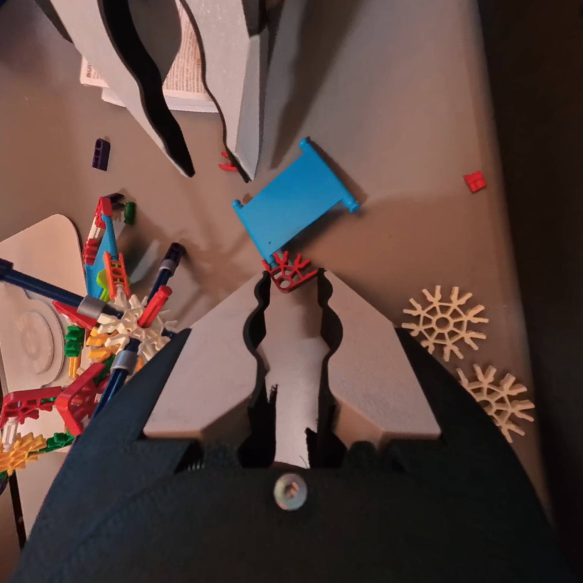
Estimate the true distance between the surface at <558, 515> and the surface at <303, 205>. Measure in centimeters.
It's about 19.1 centimetres.

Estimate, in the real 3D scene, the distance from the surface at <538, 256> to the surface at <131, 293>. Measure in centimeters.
26.4 centimetres or so.

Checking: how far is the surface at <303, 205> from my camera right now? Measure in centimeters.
About 15.3 centimetres from the camera.

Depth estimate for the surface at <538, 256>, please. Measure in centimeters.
I'd estimate 11.6 centimetres.

